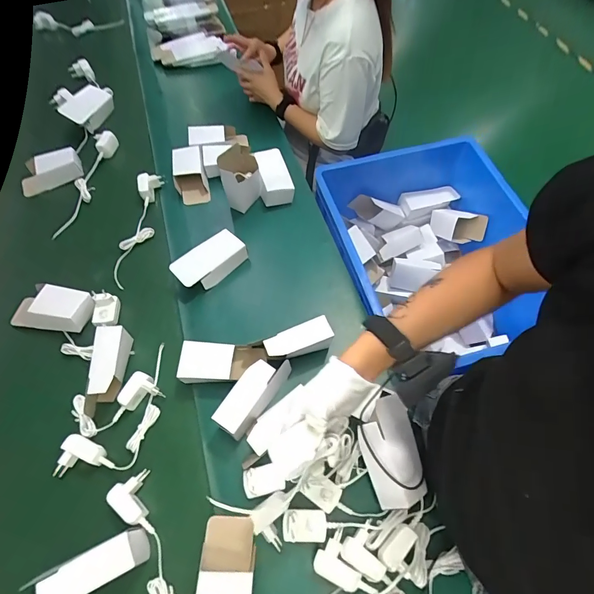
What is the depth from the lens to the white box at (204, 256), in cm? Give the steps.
Edges: (181, 283), (242, 242)
Real size parallel to the image plane ≈ 14.9 cm
Size in pixels = √((242 - 181)² + (283 - 242)²) = 73 px
Focal length ≈ 360 px
Depth = focal length · real size / size in pixels = 360 · 14.9 / 73 = 73.5 cm
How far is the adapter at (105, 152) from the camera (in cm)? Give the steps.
Edges: (105, 130), (55, 238)
Real size parallel to the image plane ≈ 28.4 cm
Size in pixels = √((105 - 55)² + (238 - 130)²) = 119 px
Depth = focal length · real size / size in pixels = 360 · 28.4 / 119 = 85.9 cm
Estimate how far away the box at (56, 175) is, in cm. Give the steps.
Edges: (21, 182), (81, 161)
Real size parallel to the image plane ≈ 15.4 cm
Size in pixels = √((81 - 21)² + (182 - 161)²) = 64 px
Depth = focal length · real size / size in pixels = 360 · 15.4 / 64 = 86.6 cm
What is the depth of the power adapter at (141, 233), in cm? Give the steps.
Edges: (153, 174), (123, 289)
Real size parallel to the image plane ≈ 26.1 cm
Size in pixels = √((153 - 123)² + (289 - 174)²) = 119 px
Depth = focal length · real size / size in pixels = 360 · 26.1 / 119 = 79.0 cm
